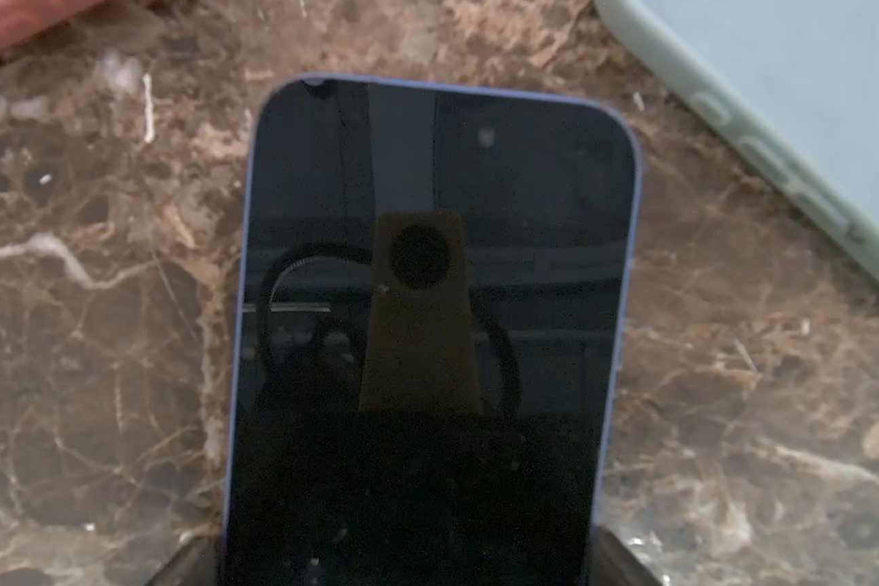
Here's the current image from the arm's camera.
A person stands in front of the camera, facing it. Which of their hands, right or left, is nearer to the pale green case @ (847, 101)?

left

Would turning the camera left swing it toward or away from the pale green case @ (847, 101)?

away from

